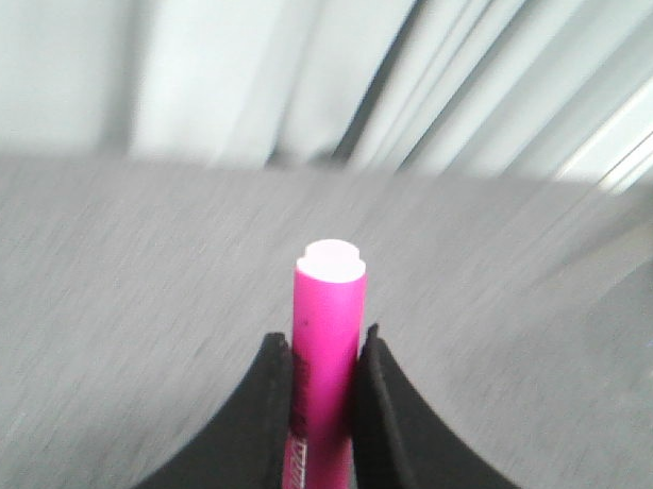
- How far off is pixel (63,128) from whoever took this picture, in cm? No need to be exact. Number only.
= 38
- What depth does the camera see pixel (459,24) at, in cm? No need to be exact. Number only.
= 46
- Judging by depth only, is pixel (585,85) nearer to the viewer than pixel (202,389)?
= No
- Pixel (617,204): how much farther than pixel (537,428), in cm? No need to be exact. Number only.
= 38
- Would pixel (486,301) be more than 80 cm from the camera in this shot?
= No
